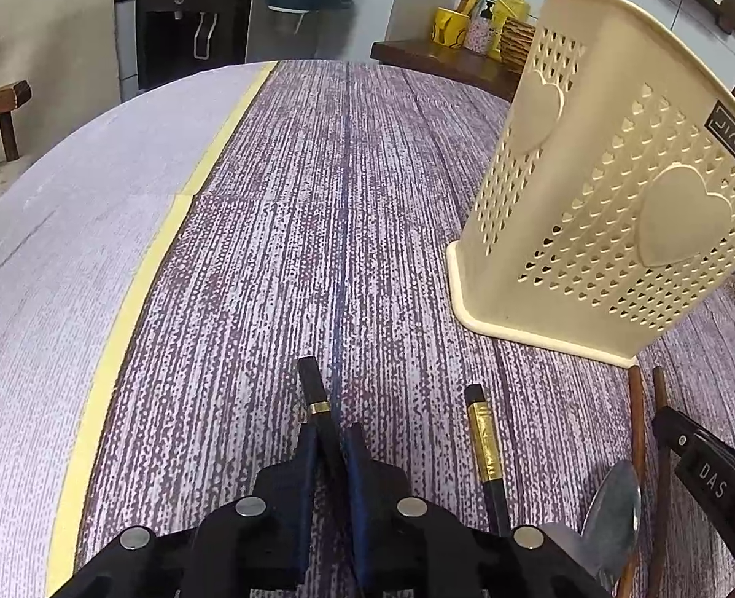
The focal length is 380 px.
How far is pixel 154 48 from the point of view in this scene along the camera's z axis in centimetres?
59.3

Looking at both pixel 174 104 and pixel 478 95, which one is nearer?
pixel 174 104

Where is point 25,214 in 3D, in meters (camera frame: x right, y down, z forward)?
(-0.211, -0.062, 0.159)

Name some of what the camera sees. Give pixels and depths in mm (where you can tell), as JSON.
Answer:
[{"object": "yellow band", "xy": [147, 271]}, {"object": "gold band", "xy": [486, 442]}, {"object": "thin black chopstick", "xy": [314, 385], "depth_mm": 134}, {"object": "cream perforated utensil holder", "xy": [606, 203], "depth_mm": 112}]

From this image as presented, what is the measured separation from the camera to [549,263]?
5.54 inches

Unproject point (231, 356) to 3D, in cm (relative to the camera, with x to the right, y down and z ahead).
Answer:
(-5.2, 2.2, 13.7)

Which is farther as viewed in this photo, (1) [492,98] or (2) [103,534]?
(1) [492,98]

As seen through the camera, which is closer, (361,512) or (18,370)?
(361,512)

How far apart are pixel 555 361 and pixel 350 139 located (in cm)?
20.9

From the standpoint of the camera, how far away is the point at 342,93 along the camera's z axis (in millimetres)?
340

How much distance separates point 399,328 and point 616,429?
129mm

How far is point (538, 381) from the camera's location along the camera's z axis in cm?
16.5

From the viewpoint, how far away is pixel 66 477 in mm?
89

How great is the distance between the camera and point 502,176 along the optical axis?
0.151m

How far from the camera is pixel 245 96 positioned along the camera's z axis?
29.9 centimetres

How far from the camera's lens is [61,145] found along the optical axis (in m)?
0.211

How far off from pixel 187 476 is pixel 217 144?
21.6 cm
